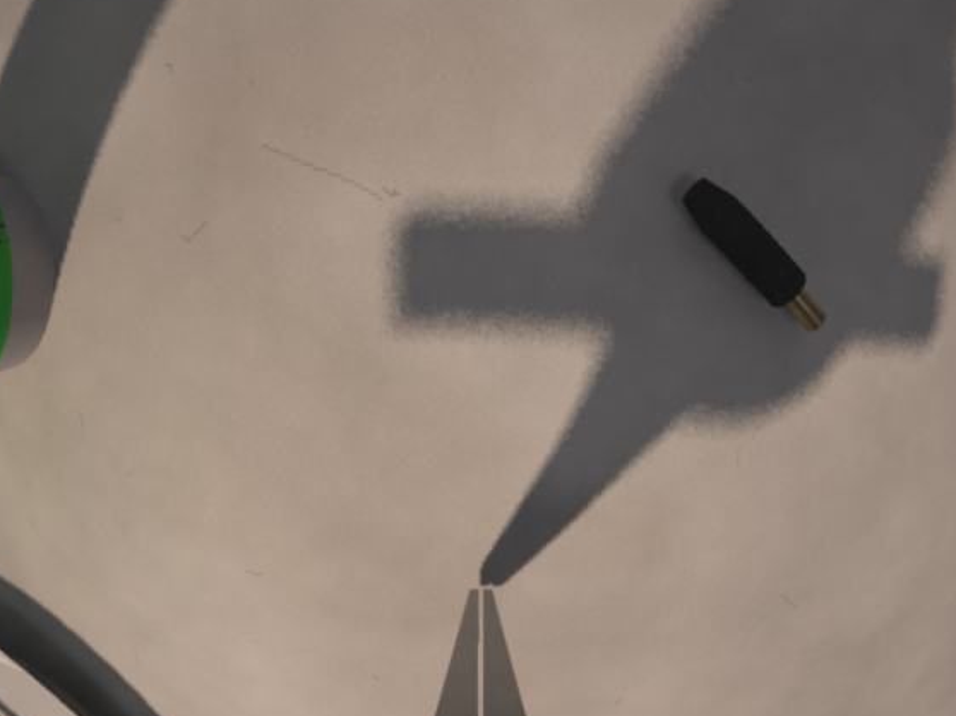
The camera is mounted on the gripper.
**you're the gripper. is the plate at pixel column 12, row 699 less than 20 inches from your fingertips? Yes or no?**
yes

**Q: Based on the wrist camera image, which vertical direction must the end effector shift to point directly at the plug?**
In the picture, up.

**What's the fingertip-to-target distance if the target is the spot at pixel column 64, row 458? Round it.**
About 5 inches.

